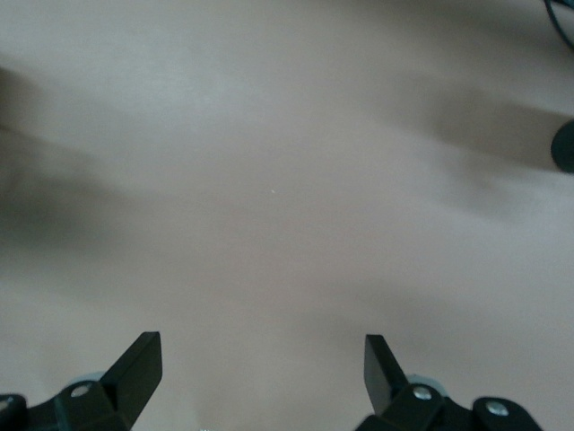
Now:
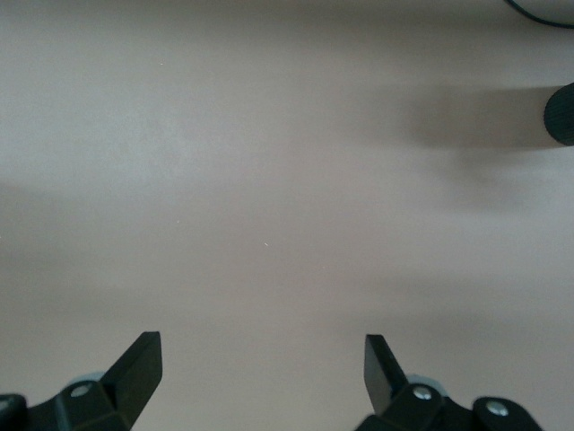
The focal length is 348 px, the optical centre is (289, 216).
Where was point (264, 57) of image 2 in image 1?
[316, 14]
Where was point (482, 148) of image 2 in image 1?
[490, 155]
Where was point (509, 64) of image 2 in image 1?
[537, 84]
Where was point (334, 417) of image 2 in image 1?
[295, 360]
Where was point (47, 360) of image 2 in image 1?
[43, 249]
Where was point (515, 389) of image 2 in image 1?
[456, 371]
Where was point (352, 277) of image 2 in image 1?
[343, 242]
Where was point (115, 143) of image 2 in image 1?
[154, 59]
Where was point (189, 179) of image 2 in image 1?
[217, 113]
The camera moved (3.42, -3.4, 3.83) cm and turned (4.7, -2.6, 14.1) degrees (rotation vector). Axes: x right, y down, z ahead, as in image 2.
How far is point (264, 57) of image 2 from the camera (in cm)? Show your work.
Match in image 1: (316, 14)
Lens distortion: small
Corrected for the turn = (316, 14) rotated by (-4.7, 2.6, -14.1) degrees = (286, 48)
Parallax in x = 286 - 264 = 22 px
Pixels from centre = 286 - 289 = -3 px
Depth = (focal length · move right - pixels from centre · move ahead) / parallax = (348 · 3.42 - (-3) · 3.83) / 22 = (1190.16 - (-11.49)) / 22 = 1201.65 / 22 = 54.6 cm
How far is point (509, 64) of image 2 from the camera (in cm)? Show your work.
Match in image 1: (537, 84)
Lens distortion: small
Corrected for the turn = (537, 84) rotated by (-4.7, 2.6, -14.1) degrees = (516, 55)
Parallax in y = 55 - 64 = -9 px, too small to triangulate
Depth by eye ≈ 54.4 cm
